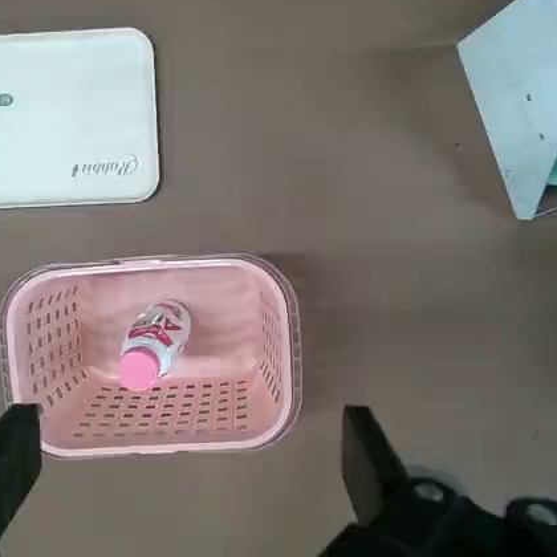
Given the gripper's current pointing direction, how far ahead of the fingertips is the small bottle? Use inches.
14.4
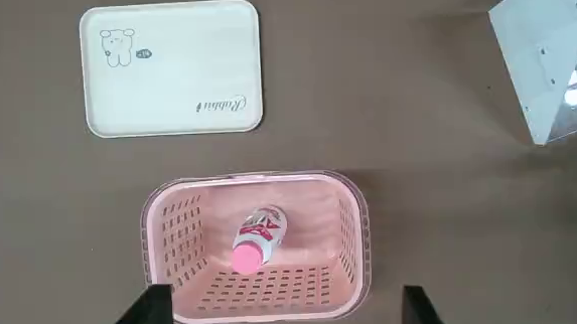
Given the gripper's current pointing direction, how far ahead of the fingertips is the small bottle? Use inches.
13.9
